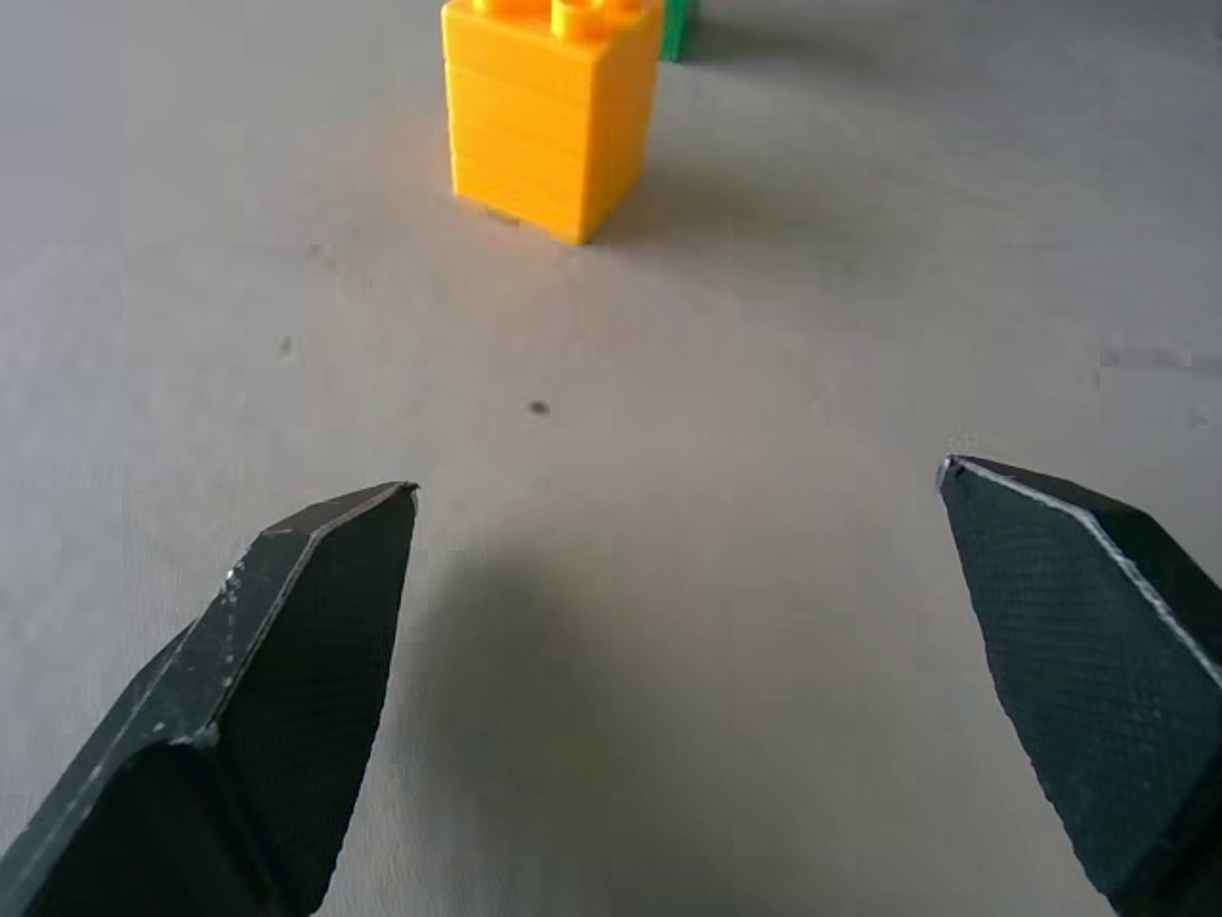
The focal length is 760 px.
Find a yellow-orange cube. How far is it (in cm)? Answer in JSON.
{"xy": [552, 113], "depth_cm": 14.0}
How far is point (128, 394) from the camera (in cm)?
12.4
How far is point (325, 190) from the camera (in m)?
0.16
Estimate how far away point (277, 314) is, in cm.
13.8
